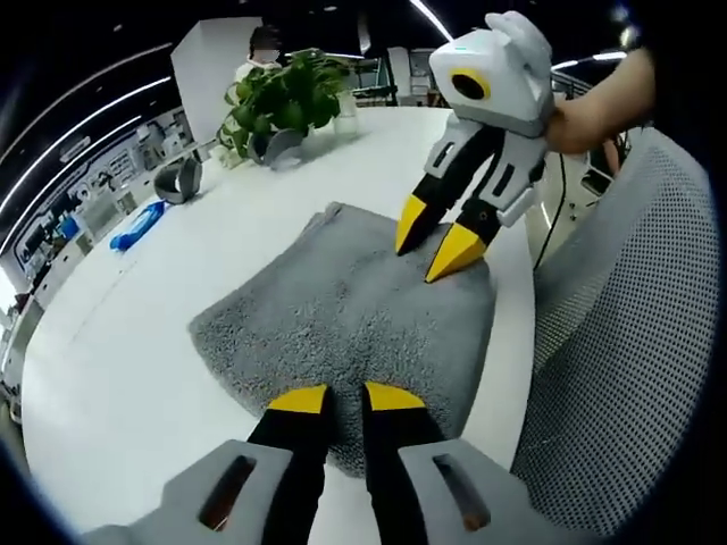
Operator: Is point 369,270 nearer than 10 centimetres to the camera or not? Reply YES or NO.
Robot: NO
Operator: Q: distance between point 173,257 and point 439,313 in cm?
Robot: 36.5 centimetres
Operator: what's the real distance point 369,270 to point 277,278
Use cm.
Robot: 6.7 centimetres
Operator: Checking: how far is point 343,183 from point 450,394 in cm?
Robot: 33.8 centimetres
